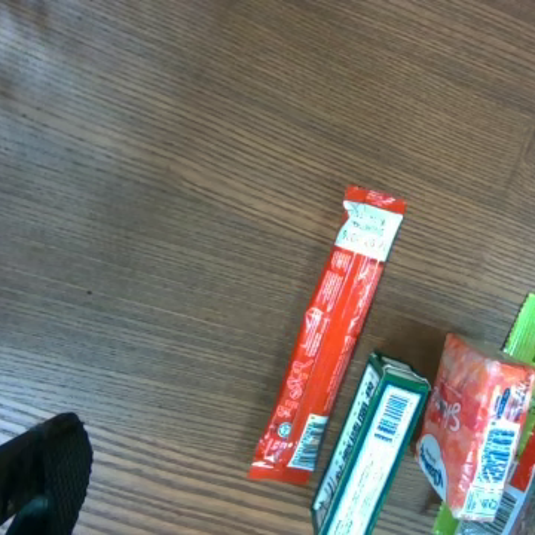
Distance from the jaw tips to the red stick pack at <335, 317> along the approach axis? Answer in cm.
About 13.2 cm along the axis.
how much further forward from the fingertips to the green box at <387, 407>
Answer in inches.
About 4.0 in, forward only.
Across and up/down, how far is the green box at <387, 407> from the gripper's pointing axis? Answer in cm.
It's 2.7 cm to the right and 8.4 cm down in the gripper's frame.
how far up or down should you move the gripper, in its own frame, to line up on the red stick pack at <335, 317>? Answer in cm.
Move 5.4 cm down.
